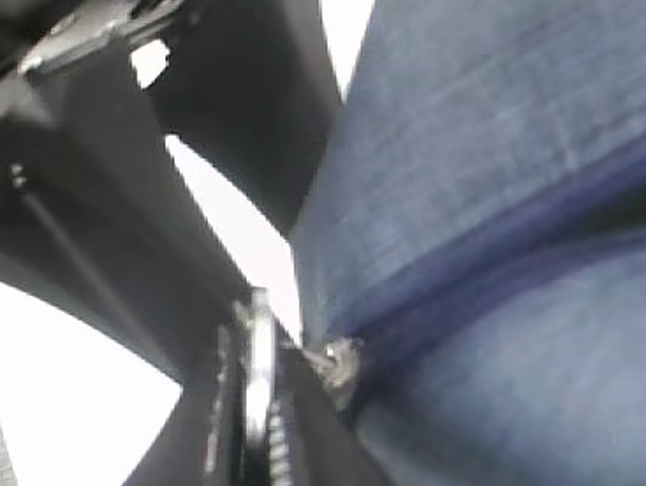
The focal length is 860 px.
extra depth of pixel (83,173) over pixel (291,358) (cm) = 5
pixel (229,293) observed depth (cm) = 17
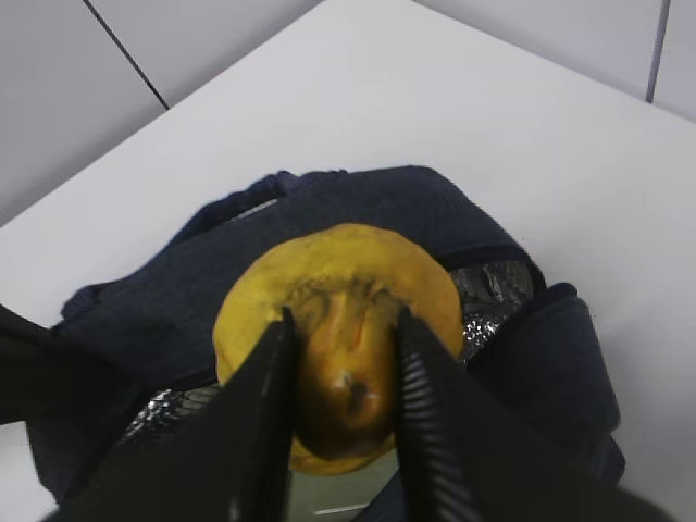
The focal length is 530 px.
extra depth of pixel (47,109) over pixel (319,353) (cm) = 52
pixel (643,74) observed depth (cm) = 43
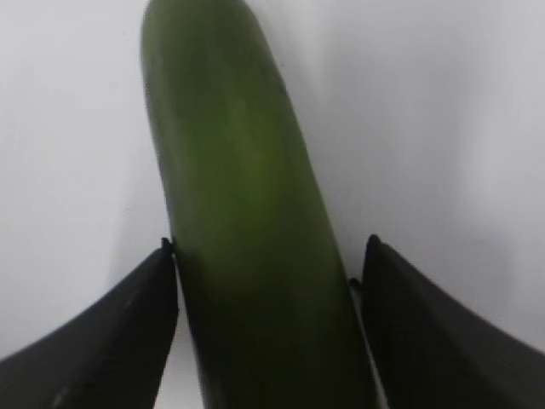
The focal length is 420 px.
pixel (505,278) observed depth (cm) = 12
